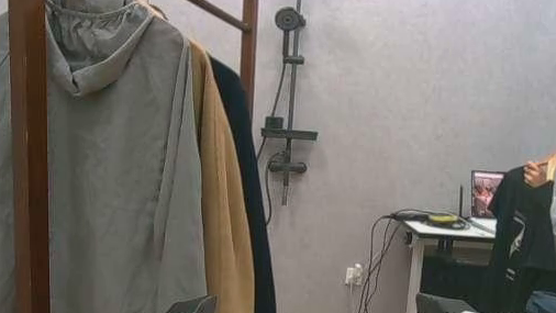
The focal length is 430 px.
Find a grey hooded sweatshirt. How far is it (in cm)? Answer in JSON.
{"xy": [125, 222], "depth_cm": 73.3}
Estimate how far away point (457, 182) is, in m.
2.235
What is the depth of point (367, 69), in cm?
216.8
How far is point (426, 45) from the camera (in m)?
2.151
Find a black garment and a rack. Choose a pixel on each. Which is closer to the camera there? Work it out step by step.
Black garment: at (524, 246), depth ≈ 136.9 cm
Rack: at (37, 208), depth ≈ 70.3 cm
Compare the depths: 70.3 < 136.9
Closer to the camera: rack
